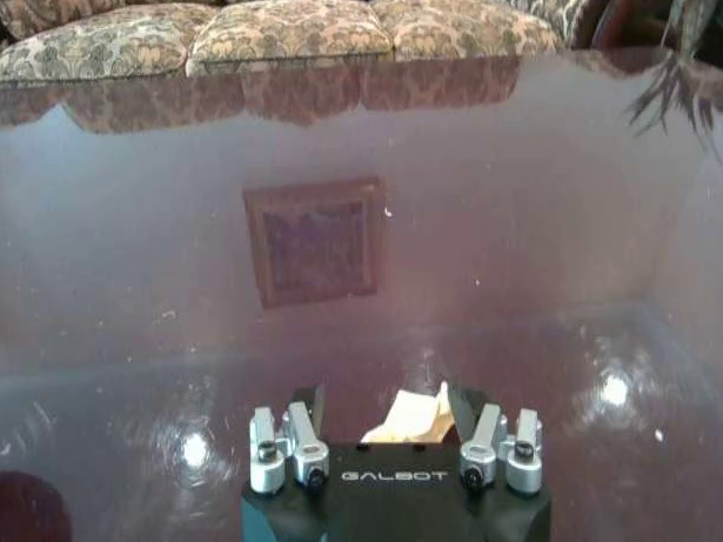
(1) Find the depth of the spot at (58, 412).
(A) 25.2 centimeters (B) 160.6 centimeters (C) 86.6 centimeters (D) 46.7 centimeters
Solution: (A) 25.2 centimeters
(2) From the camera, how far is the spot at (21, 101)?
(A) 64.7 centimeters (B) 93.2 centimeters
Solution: (A) 64.7 centimeters
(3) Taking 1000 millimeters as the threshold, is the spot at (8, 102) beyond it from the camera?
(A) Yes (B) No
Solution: (B) No
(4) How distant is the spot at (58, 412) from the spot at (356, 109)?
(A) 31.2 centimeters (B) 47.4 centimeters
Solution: (B) 47.4 centimeters
